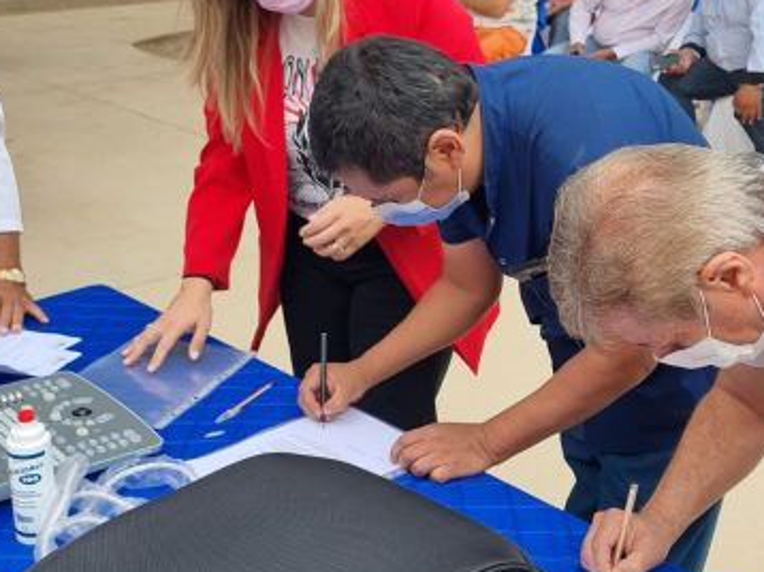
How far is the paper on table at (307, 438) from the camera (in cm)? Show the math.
Opposite edges: (186, 461), (390, 460)
Actual size ≈ 25.1 cm
Size in pixels = sqrt((390 - 186)^2 + (461 - 460)^2) = 204 px
Focal length ≈ 1190 px
Distance from the camera = focal length * actual size / size in pixels = 1190 * 25.1 / 204 = 146.4 cm
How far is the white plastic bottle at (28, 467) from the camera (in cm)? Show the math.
Opposite edges: (26, 405), (37, 546)
Actual size ≈ 14.5 cm
Size in pixels = sqrt((37 - 26)^2 + (546 - 405)^2) = 141 px
Distance from the camera = focal length * actual size / size in pixels = 1190 * 14.5 / 141 = 122.4 cm
